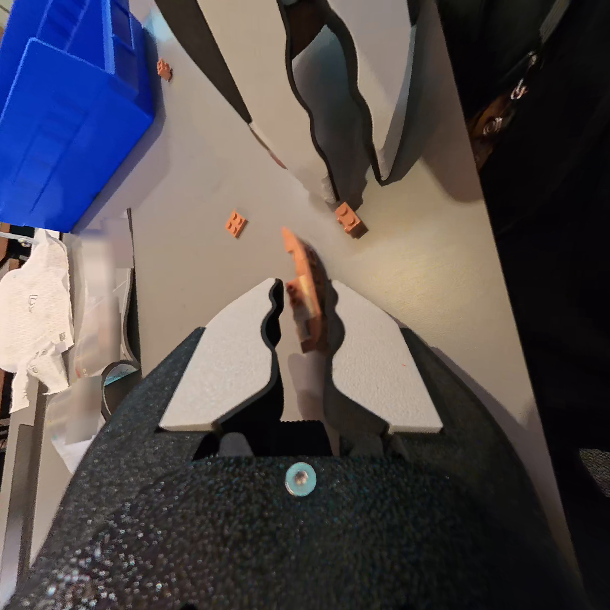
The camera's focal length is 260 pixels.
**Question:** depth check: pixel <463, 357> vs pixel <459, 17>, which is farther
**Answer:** Pixel <459, 17>.

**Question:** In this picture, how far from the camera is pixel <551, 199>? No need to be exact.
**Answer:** ~0.11 m.

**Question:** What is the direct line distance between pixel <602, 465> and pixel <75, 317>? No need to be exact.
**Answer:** ~0.59 m.

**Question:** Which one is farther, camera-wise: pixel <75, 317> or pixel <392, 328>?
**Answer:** Pixel <75, 317>.

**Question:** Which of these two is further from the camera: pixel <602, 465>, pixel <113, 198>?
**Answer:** Pixel <113, 198>.

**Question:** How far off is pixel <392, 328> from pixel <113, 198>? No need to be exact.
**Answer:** ~0.40 m.

